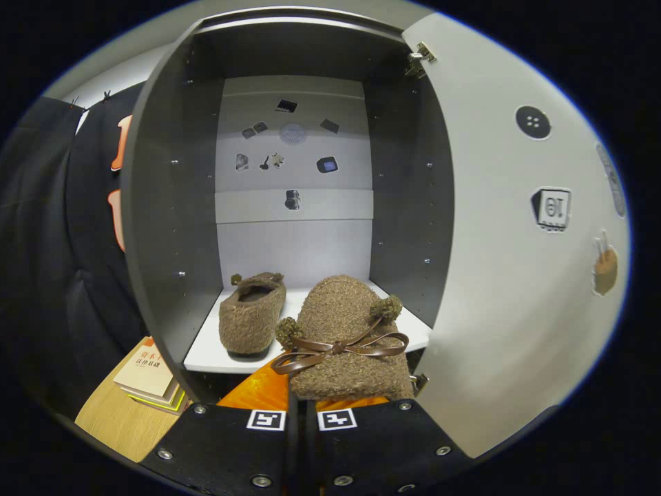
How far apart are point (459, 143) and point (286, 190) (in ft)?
1.116

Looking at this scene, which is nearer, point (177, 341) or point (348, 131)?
point (177, 341)

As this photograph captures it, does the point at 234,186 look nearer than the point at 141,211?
No

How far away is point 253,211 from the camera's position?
1.420 feet

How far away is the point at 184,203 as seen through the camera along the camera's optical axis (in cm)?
25.2

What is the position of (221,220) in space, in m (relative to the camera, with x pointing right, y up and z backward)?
(-0.220, 0.066, -0.419)

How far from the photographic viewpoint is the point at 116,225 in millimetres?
485

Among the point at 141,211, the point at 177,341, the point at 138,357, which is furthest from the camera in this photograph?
the point at 138,357

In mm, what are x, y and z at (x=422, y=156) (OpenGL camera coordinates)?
(141, 155, -293)

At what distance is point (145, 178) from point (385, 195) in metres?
0.398

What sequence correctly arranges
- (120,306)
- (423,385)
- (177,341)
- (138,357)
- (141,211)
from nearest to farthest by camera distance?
(141,211), (177,341), (423,385), (138,357), (120,306)

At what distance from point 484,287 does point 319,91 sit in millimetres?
565

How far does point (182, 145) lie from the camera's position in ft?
0.726

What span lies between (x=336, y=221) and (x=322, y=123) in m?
0.263

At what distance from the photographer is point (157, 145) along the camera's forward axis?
6.28 inches

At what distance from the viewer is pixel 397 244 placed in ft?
1.290

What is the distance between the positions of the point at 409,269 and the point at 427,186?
154 mm

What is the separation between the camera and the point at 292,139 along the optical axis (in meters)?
0.432

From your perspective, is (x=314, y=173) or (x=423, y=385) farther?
(x=314, y=173)

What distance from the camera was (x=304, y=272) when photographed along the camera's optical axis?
48.3 centimetres

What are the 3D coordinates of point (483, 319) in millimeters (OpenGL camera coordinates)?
(161, -80, -182)

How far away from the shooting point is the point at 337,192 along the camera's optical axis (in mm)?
470

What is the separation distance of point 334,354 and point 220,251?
1.309ft
